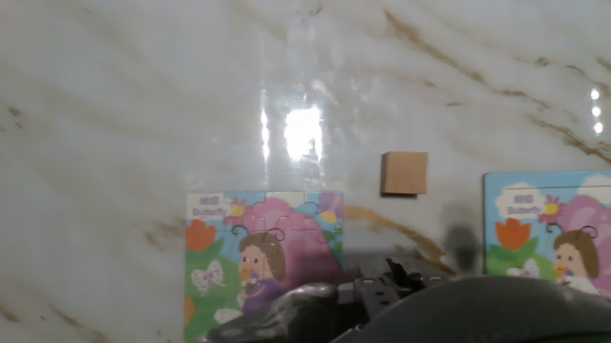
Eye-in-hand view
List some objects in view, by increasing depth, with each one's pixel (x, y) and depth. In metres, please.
1. wooden block: [403, 172], 0.307 m
2. colorful butterfly jigsaw puzzle: [244, 251], 0.333 m
3. colorful butterfly jigsaw puzzle: [555, 227], 0.337 m

